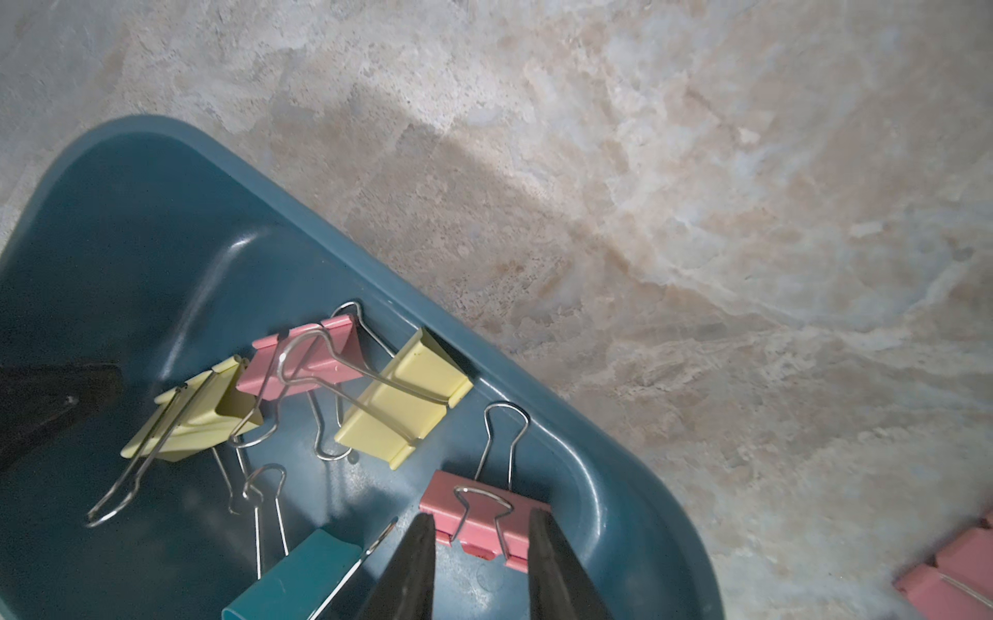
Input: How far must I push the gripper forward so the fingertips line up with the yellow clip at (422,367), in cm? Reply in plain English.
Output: 5.4 cm from the fingertips.
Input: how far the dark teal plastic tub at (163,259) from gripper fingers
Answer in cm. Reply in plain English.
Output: Close to 16.9 cm.
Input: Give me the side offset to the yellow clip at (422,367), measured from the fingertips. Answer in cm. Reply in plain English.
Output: Looks like 2.4 cm to the left.
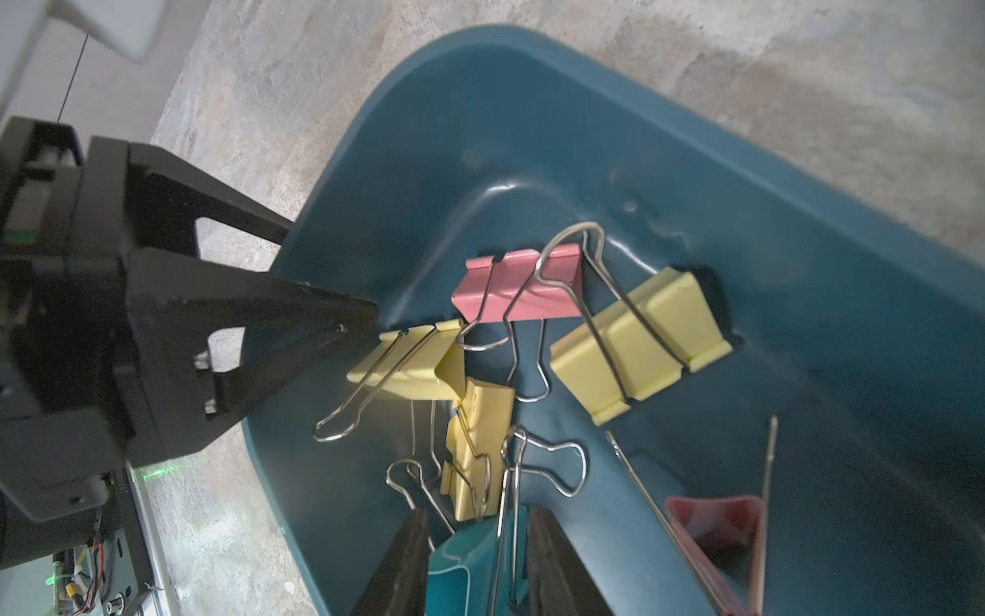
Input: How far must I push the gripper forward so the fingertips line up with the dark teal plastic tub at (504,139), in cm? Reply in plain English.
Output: 8.4 cm from the fingertips.
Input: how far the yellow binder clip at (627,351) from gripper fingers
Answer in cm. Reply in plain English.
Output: Close to 6.8 cm.
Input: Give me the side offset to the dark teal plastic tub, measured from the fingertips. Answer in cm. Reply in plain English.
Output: Looks like 0.9 cm to the right.
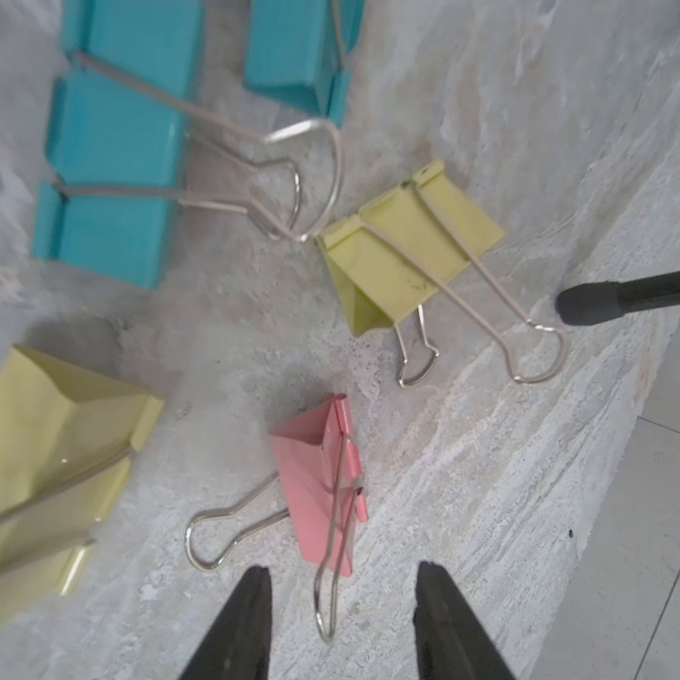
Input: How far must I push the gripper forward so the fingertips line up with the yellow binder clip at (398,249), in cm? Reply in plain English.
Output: 6.0 cm from the fingertips.
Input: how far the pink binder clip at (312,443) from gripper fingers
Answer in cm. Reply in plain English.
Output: Close to 3.8 cm.
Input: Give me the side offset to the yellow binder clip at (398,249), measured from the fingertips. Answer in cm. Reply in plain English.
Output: Looks like 1.5 cm to the right.
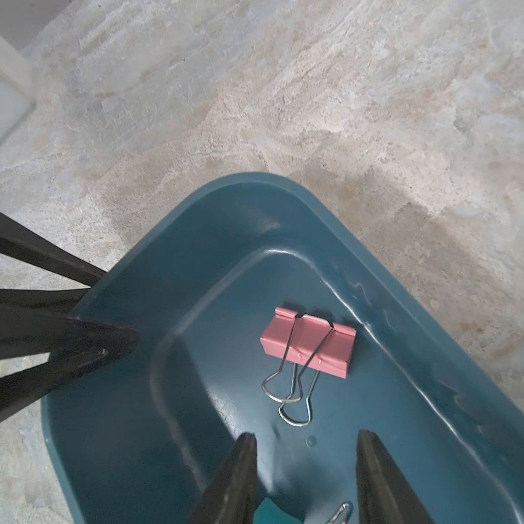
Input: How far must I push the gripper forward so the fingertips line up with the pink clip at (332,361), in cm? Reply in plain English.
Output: 6.1 cm from the fingertips.
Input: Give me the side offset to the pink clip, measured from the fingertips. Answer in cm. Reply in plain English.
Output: Looks like 1.3 cm to the right.
